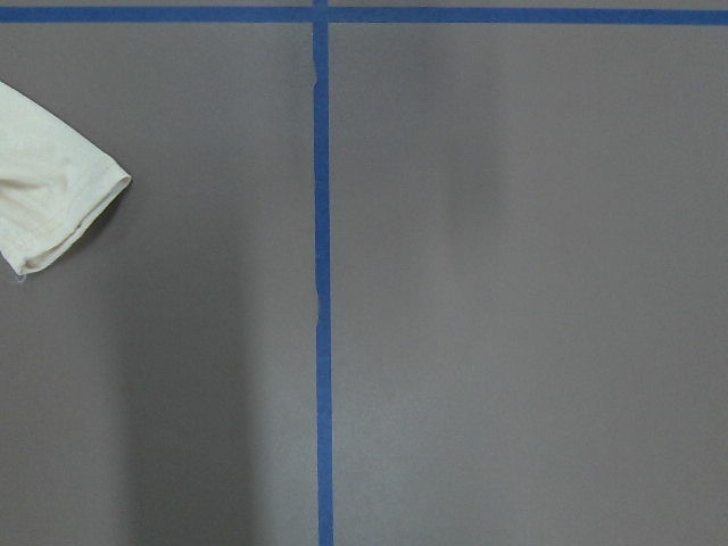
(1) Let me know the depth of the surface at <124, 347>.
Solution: The surface at <124, 347> sits about 350 mm away.
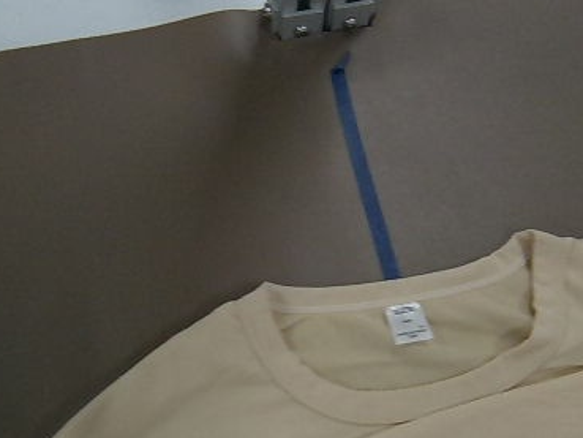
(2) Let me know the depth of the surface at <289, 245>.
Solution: The surface at <289, 245> sits about 428 mm away.
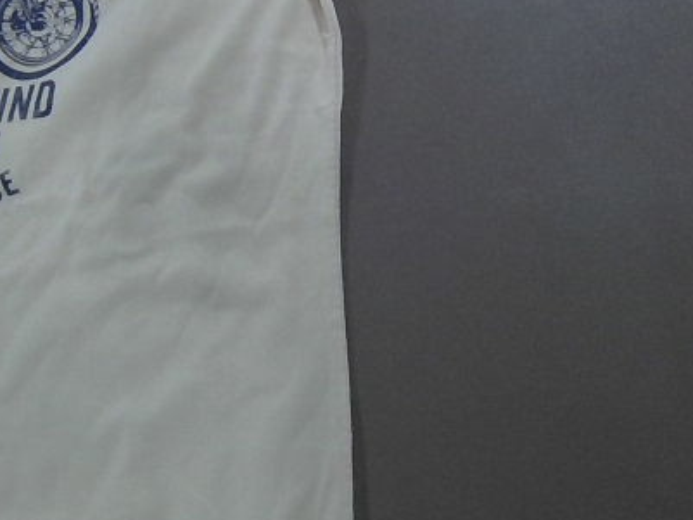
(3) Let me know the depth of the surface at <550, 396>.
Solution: The surface at <550, 396> sits about 275 mm away.
